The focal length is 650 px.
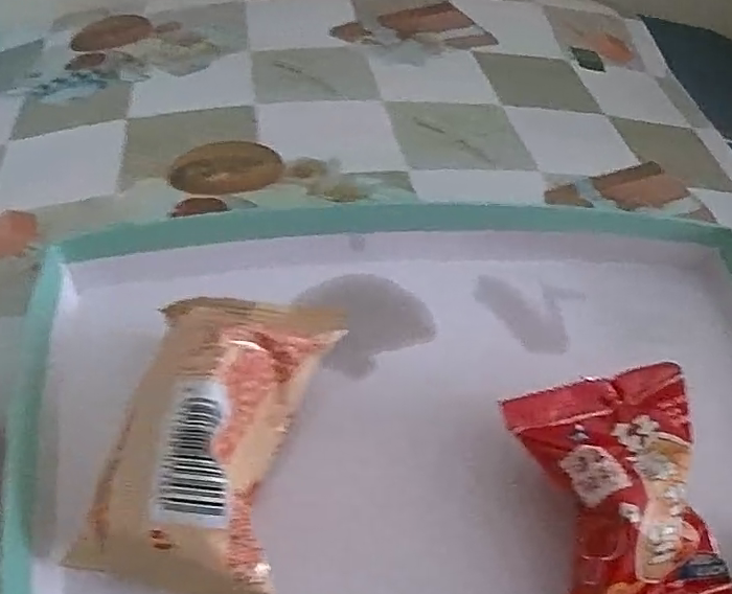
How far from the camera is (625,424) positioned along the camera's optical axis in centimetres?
19.0

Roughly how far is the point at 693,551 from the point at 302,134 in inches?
9.96

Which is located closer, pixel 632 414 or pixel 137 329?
pixel 632 414

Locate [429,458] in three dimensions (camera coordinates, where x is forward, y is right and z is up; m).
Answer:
(0.213, 0.022, -0.054)

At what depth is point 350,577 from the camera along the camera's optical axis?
185 mm

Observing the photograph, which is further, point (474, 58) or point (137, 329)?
point (474, 58)

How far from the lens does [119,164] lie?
29.7cm

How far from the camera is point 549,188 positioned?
31.1 cm

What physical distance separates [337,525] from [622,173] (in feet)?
0.81

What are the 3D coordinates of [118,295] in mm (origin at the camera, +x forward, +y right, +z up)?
(244, -97, 4)

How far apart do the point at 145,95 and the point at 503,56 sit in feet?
0.71

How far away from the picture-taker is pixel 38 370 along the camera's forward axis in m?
0.20

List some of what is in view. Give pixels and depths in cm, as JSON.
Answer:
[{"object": "teal-rimmed white tray", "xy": [21, 482], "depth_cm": 17.1}, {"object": "red packet", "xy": [626, 503], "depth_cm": 16.4}, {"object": "peach packet", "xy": [208, 442], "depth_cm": 16.2}]

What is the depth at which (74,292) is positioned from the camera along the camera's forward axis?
23.9 centimetres

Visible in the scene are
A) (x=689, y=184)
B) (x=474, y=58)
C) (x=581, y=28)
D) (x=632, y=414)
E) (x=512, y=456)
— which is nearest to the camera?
(x=632, y=414)

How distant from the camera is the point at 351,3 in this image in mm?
408

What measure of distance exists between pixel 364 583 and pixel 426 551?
0.075 feet

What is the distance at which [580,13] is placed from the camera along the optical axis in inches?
17.26
